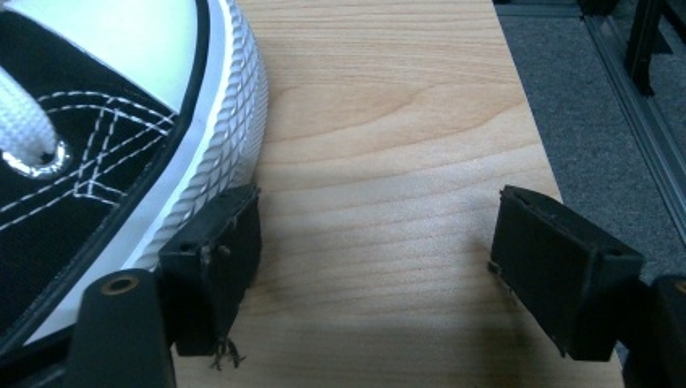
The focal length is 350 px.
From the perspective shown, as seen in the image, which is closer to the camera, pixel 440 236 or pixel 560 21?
pixel 440 236

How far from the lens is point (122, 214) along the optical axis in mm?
82

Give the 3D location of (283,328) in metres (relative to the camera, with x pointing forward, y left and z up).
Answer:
(0.098, 0.016, -0.037)

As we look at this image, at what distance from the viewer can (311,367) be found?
0.307 ft

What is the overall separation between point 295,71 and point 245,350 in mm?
105

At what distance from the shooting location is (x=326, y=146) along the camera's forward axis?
0.126 meters

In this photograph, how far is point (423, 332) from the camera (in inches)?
3.85

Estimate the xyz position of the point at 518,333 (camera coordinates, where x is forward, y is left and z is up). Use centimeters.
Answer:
(9.8, -5.0, -3.9)

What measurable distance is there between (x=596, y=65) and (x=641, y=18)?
0.127 m

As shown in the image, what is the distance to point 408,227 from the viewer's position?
0.112 m

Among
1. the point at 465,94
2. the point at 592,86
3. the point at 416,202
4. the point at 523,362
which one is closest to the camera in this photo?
the point at 523,362

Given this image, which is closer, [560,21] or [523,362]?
[523,362]

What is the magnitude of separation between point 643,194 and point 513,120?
0.861m

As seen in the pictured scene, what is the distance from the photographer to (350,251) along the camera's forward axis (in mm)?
108

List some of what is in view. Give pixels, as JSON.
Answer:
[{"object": "sneaker", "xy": [122, 122]}]

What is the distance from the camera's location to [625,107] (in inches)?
34.19

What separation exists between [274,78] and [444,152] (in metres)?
0.073

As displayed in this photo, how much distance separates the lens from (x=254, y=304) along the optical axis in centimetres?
10.1
